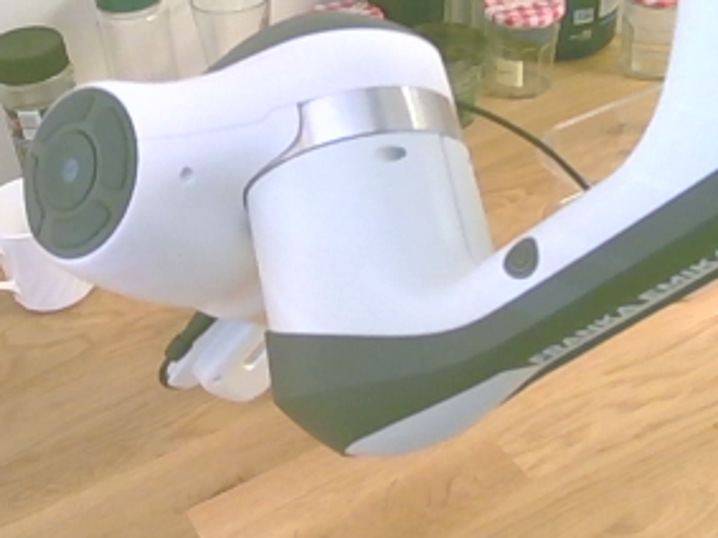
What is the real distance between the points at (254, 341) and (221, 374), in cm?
2.7
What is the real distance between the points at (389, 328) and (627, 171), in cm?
10.4
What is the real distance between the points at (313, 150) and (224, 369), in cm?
21.3
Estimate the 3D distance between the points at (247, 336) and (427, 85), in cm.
21.0
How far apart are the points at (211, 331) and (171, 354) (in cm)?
2.5
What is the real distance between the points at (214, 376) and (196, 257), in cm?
16.6
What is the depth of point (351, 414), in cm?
36.3
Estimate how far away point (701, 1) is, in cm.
27.4
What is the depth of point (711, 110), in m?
0.275
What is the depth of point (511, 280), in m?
0.327
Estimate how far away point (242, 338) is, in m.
0.551
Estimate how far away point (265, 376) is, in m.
0.603
